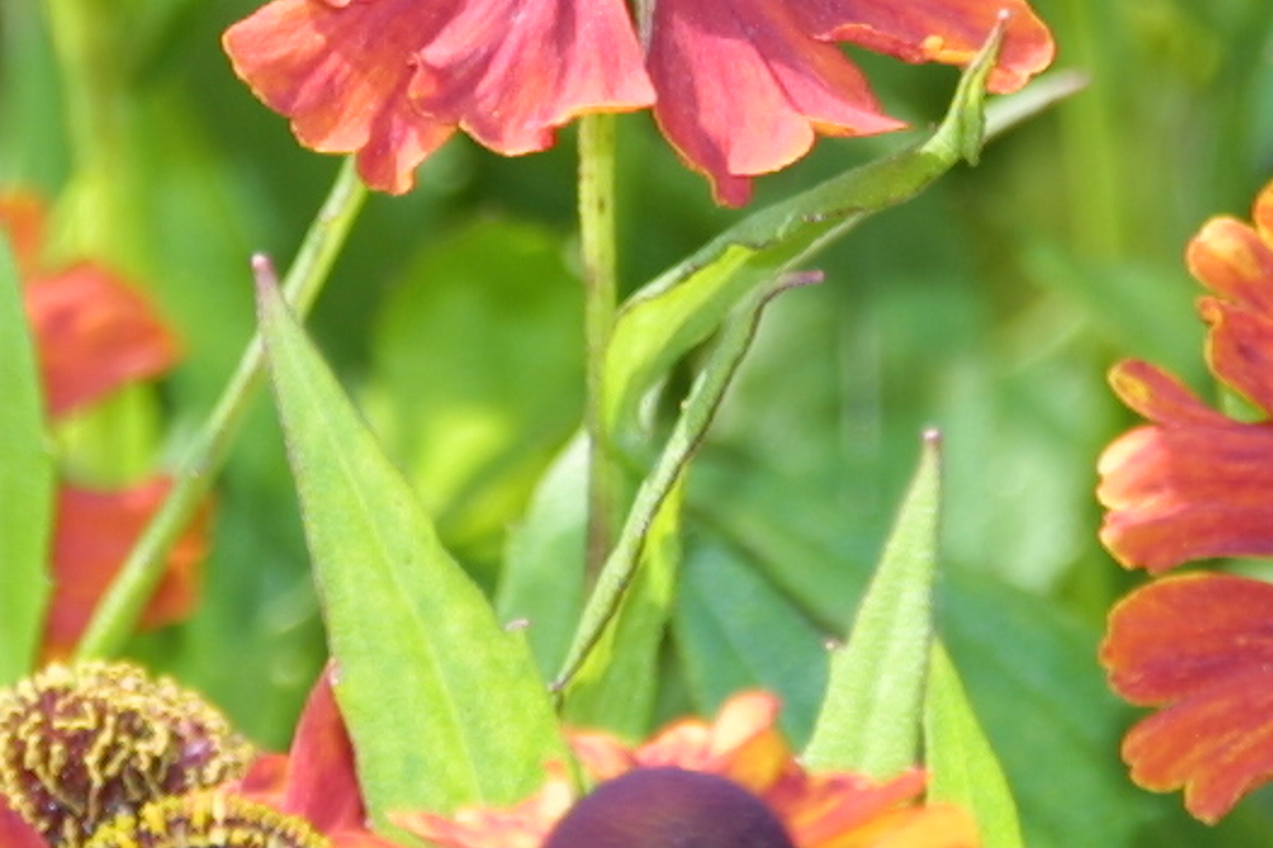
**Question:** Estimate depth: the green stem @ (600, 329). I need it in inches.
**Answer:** 12.2

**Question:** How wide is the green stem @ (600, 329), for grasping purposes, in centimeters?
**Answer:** 0.2

